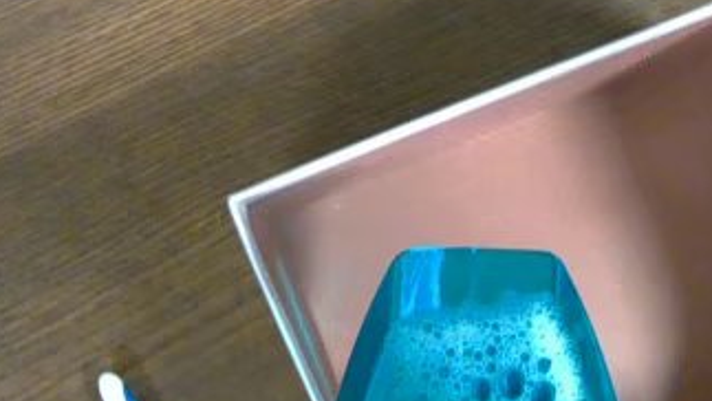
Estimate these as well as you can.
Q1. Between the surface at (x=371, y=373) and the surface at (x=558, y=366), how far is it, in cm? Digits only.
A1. 2.2

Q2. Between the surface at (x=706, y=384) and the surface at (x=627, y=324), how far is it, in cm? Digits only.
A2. 4.4

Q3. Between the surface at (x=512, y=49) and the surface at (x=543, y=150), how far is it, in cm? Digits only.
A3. 4.4

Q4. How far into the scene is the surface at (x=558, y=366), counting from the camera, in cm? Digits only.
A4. 8.1

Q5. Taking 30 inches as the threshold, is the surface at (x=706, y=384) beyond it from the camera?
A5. no

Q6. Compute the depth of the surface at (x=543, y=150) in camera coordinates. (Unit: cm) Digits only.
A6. 29.1

